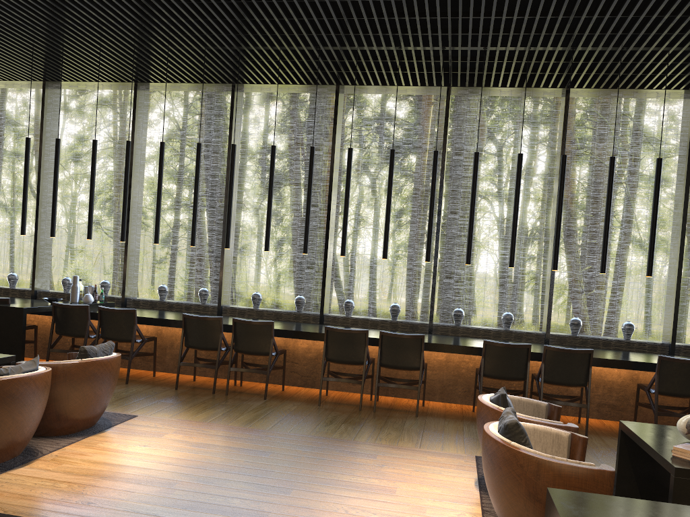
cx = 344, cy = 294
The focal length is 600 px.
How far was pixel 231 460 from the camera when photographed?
4.22 meters

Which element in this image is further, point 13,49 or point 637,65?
point 13,49

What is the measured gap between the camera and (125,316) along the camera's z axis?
661 centimetres

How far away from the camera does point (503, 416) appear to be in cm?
328

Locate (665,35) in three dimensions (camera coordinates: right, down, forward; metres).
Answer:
(3.43, -2.77, 6.38)

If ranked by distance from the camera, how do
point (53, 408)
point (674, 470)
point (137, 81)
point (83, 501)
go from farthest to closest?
point (137, 81)
point (53, 408)
point (83, 501)
point (674, 470)

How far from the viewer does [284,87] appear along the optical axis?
27.4ft

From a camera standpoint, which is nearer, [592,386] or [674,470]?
[674,470]

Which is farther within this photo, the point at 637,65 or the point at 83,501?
the point at 637,65

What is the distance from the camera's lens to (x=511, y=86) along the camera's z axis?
7.69 metres

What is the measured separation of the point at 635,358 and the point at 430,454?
9.74 feet

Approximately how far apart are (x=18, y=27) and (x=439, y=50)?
4856 mm

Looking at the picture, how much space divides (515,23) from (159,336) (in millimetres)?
5447

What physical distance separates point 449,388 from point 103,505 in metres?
4.27

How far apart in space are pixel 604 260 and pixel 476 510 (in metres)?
3.84

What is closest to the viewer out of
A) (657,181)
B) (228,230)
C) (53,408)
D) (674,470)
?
(674,470)

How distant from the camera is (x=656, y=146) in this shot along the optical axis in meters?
19.4

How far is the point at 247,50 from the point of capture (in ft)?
23.2

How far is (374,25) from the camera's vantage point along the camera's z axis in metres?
6.67

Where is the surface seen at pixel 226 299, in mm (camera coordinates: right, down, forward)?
(-1694, 78, 8544)

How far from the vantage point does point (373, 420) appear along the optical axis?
18.7 ft

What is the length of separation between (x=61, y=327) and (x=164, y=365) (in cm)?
125

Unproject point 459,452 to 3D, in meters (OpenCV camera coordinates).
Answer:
(0.93, 1.29, 4.82)
